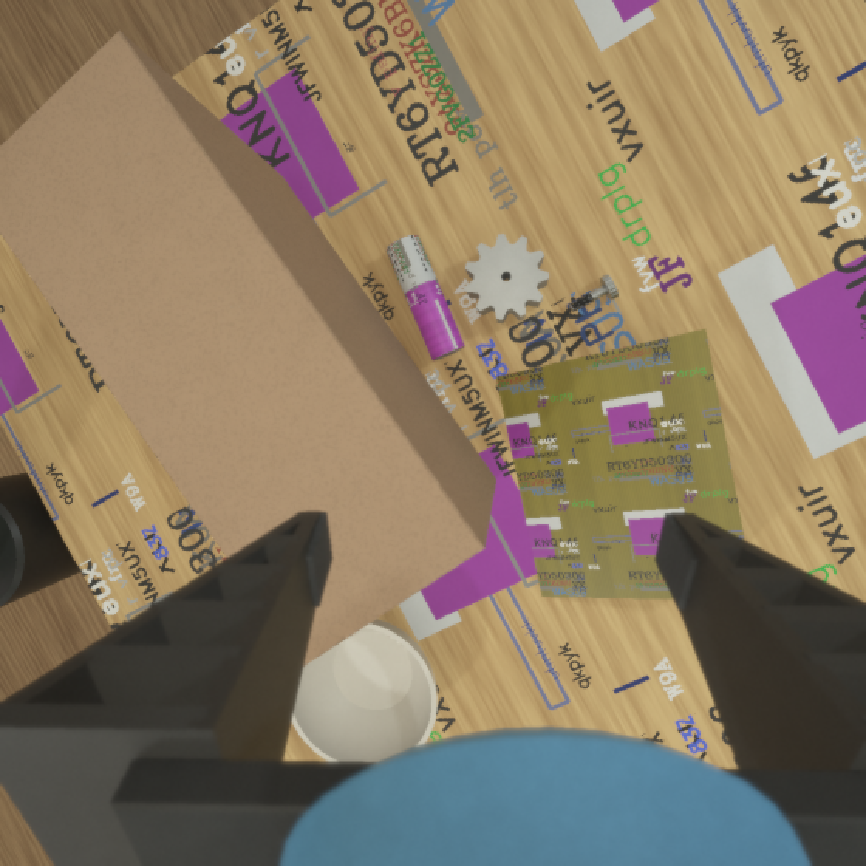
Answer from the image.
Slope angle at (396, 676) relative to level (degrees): 0 deg
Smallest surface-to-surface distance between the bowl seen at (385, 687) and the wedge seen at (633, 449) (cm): 7.9 cm
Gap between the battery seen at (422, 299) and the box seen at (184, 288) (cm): 1.1 cm
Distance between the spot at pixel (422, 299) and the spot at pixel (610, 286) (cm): 10.4 cm
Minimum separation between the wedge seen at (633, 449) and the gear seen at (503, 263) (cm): 2.9 cm
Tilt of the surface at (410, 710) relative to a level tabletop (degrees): 48 deg
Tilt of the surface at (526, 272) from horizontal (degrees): 0 deg
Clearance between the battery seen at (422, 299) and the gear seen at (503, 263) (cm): 1.3 cm
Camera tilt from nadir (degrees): 10 deg
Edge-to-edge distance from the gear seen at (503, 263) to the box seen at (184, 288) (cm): 4.9 cm
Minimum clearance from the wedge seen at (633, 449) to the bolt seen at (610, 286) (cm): 2.6 cm
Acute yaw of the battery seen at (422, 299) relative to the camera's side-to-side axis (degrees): 67 deg
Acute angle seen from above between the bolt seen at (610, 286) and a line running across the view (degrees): 28 deg
